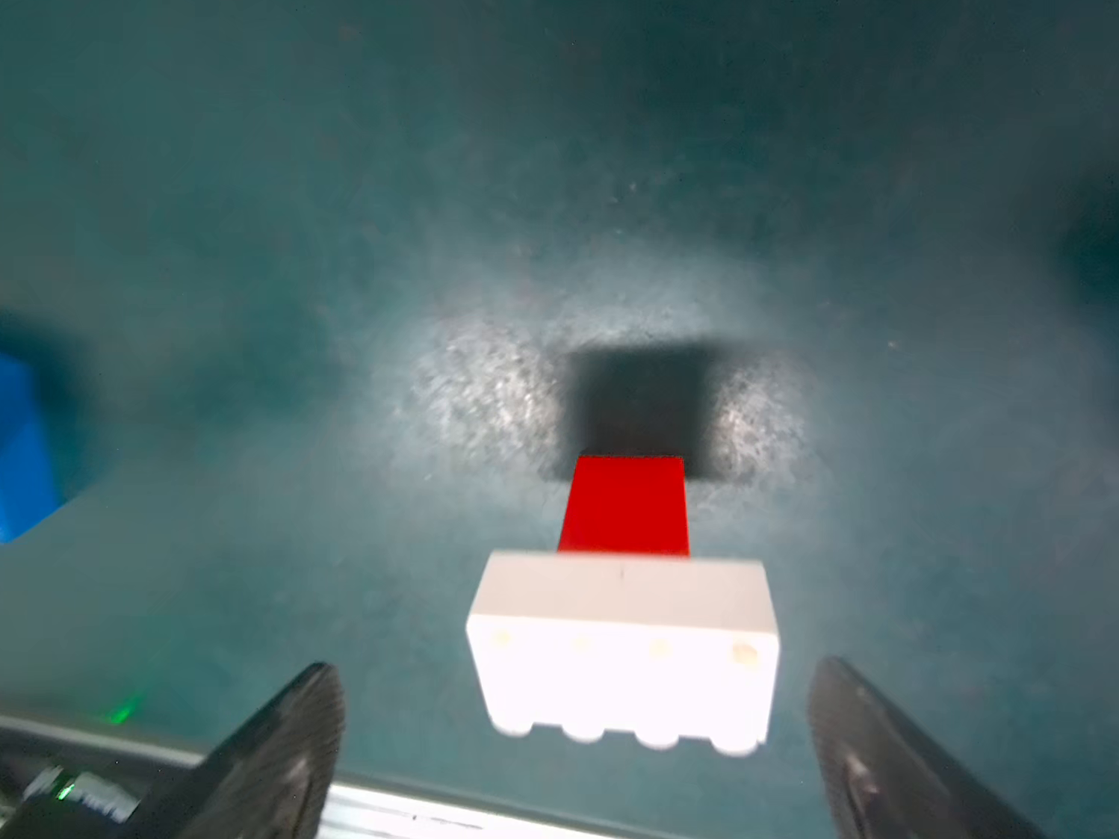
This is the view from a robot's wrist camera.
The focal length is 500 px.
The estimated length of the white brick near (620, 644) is 7 centimetres.
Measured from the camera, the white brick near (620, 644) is 11 centimetres away.
